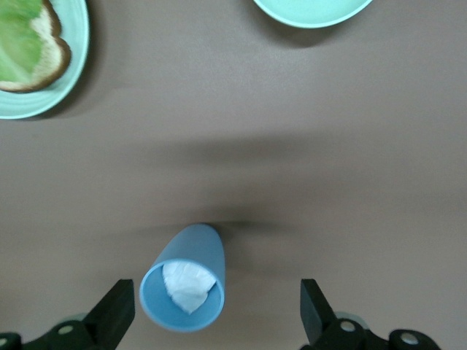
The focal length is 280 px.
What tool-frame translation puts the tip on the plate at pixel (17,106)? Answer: Left by 231 mm, up by 129 mm, forward by 156 mm.
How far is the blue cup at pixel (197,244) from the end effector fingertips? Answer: 131 mm.
